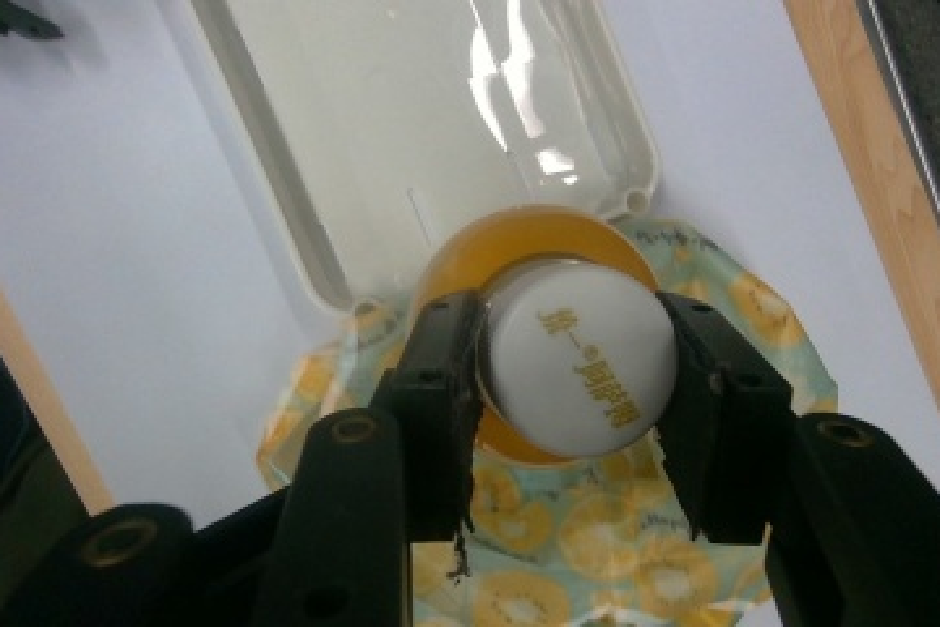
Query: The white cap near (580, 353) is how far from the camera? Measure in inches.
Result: 3.6
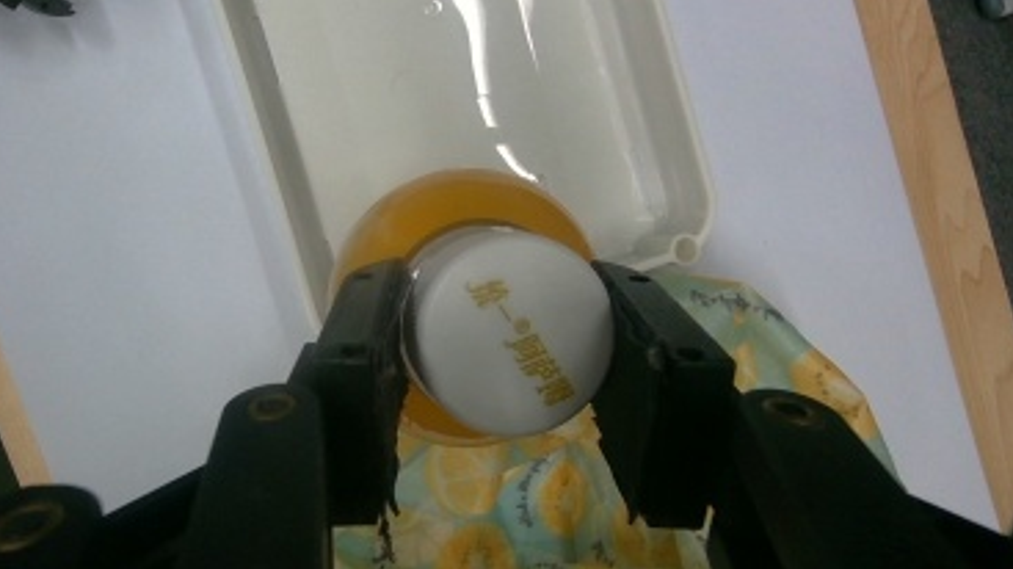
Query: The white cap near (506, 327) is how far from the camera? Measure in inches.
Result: 3.6
